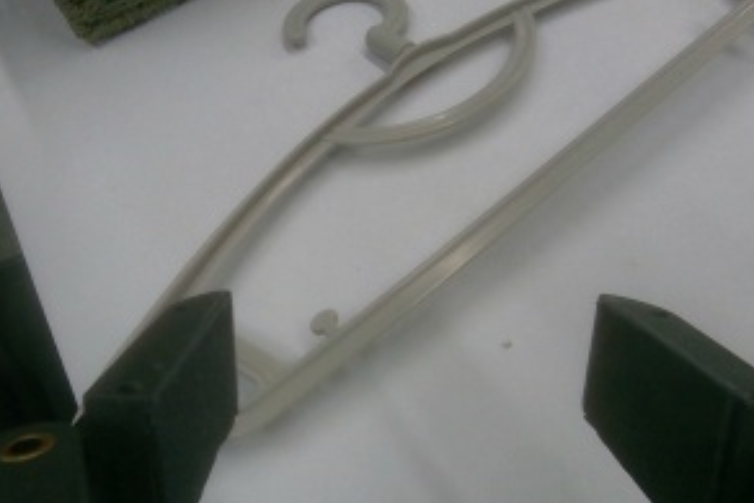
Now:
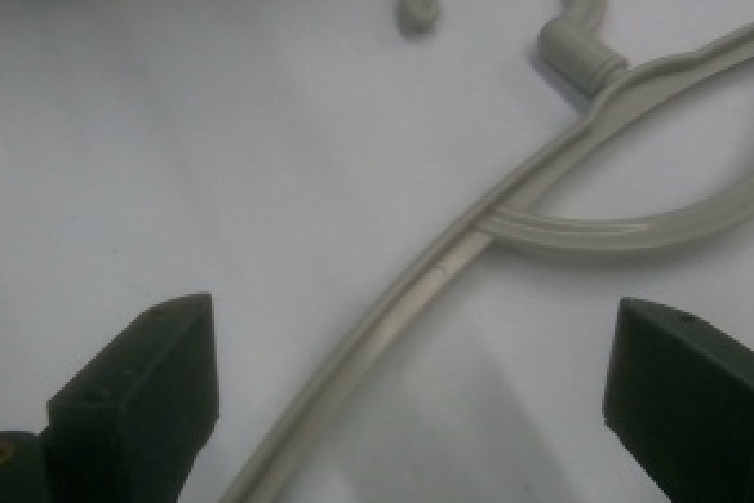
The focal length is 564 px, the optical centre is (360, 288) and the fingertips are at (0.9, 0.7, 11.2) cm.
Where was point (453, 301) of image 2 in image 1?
[315, 184]
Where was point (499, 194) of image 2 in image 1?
[335, 119]
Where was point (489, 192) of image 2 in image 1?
[328, 118]
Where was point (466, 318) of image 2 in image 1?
[324, 193]
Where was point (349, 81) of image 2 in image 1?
[254, 81]
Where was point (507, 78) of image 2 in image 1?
[350, 66]
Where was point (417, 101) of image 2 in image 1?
[295, 86]
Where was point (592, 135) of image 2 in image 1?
[393, 83]
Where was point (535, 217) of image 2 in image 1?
[361, 129]
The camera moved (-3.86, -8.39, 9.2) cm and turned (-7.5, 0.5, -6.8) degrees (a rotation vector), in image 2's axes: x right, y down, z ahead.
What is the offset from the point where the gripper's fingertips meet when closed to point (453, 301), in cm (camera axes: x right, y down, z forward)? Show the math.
Same point in image 1: (315, 184)
Lens distortion: small
Corrected for the turn = (315, 184) rotated by (7.5, -0.5, 6.8) degrees = (326, 100)
Parallax in y = 100 - 301 = -201 px
Pixels from centre = 100 - 288 = -188 px
Depth = (focal length × move down - pixels from centre × move ahead) / parallax = (564 × (-8.39) - (-188) × 9.2) / (-201) = (-4731.96 - (-1729.6)) / (-201) = -3002.36 / (-201) = 14.9 cm
Right of the camera = (x - centre x) × depth / focal length = (453 - 360) × 14.9 / 564 = 2.5 cm
Down from the camera = (y - centre y) × depth / focal length = (301 - 288) × 14.9 / 564 = 0.3 cm
From the fingertips = (right, down, depth) - fingertips = (2.5, 0.3, 14.9) - (0.9, 0.7, 11.2) = (1.6, -0.4, 3.7) cm
If I closed now, would that point be between the fingertips? no
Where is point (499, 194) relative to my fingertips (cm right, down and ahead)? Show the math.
Same point in image 1: (335, 119)
Lens distortion: small
Corrected for the turn = (335, 119) rotated by (7.5, -0.5, 6.8) degrees = (354, 33)
Parallax in y = 33 - 194 = -161 px
Pixels from centre = 33 - 288 = -255 px
Depth = (focal length × move down - pixels from centre × move ahead) / parallax = (564 × (-8.39) - (-255) × 9.2) / (-161) = (-4731.96 - (-2346)) / (-161) = -2385.96 / (-161) = 14.8 cm
Right of the camera = (x - centre x) × depth / focal length = (499 - 360) × 14.8 / 564 = 3.6 cm
Down from the camera = (y - centre y) × depth / focal length = (194 - 288) × 14.8 / 564 = -2.5 cm
From the fingertips = (right, down, depth) - fingertips = (3.6, -2.5, 14.8) - (0.9, 0.7, 11.2) = (2.7, -3.2, 3.6) cm
If I closed now, would that point be between the fingertips? no
